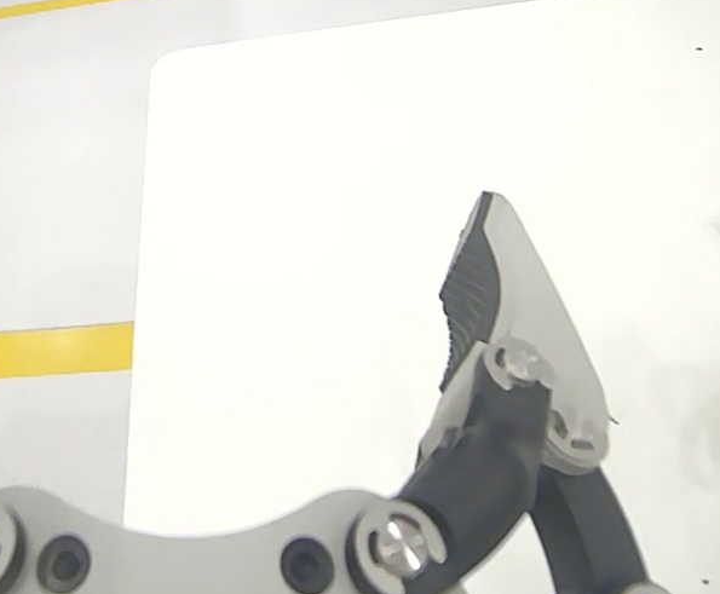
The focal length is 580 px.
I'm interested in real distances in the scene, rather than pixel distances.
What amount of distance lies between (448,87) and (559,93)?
0.074 m

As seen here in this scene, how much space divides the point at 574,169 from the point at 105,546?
0.382 m

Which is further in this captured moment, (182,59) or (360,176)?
(182,59)

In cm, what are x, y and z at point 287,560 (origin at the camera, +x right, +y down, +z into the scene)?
(-0.8, 2.8, 6.8)

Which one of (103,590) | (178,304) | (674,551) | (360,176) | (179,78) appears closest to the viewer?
(103,590)

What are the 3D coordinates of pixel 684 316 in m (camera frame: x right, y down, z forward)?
(0.158, 0.007, 0.344)

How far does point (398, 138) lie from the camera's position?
40.6 centimetres

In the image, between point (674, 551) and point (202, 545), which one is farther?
point (674, 551)

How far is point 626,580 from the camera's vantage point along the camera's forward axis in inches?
3.50

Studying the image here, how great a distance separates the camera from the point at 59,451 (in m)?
0.939

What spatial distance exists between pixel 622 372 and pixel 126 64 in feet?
5.190

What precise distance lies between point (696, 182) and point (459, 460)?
36.8 cm

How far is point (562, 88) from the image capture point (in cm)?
43.6

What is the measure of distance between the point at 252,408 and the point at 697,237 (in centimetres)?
26.0

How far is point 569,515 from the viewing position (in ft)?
0.309

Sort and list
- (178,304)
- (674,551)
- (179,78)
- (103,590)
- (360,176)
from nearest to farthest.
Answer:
(103,590) → (674,551) → (178,304) → (360,176) → (179,78)

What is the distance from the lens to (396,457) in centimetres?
29.9

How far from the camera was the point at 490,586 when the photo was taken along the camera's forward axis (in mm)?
275

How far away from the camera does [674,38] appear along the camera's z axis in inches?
18.49

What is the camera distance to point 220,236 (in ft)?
1.167

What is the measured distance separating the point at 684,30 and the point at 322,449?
41.9 cm

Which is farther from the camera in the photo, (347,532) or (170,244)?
(170,244)

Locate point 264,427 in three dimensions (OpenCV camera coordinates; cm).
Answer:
(-4.7, 6.4, 30.0)
